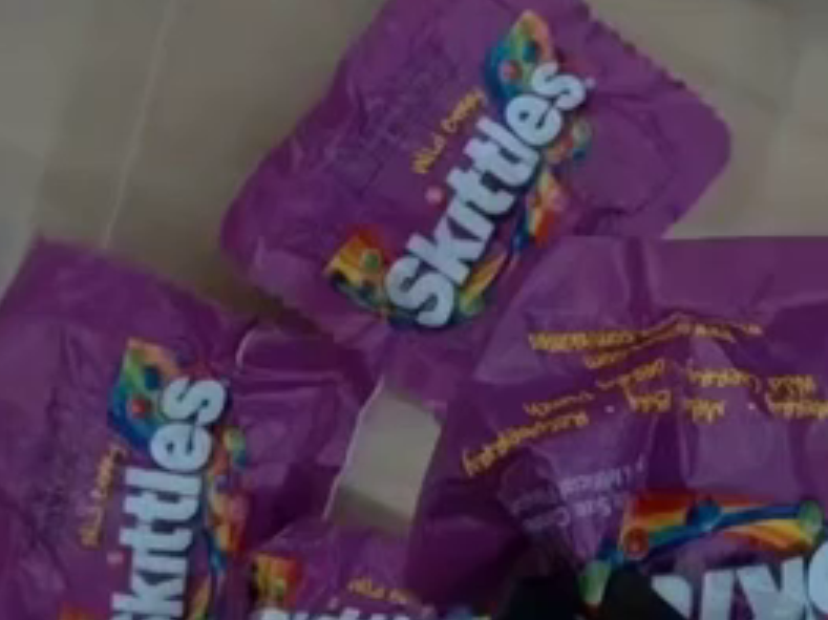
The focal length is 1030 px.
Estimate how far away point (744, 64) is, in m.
0.21
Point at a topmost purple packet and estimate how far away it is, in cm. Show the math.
Pixel: (499, 136)
Edges: (319, 320), (603, 26)
Size in the image = sqrt((603 - 319)^2 + (320 - 26)^2) = 409 px
Real size ≈ 7.9 cm
Depth = focal length * real size / size in the image = 1030 * 7.9 / 409 = 19.9 cm
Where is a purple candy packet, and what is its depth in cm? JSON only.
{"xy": [681, 435], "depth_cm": 10.9}
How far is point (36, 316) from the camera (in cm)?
18.6
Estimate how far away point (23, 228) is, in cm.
18.9
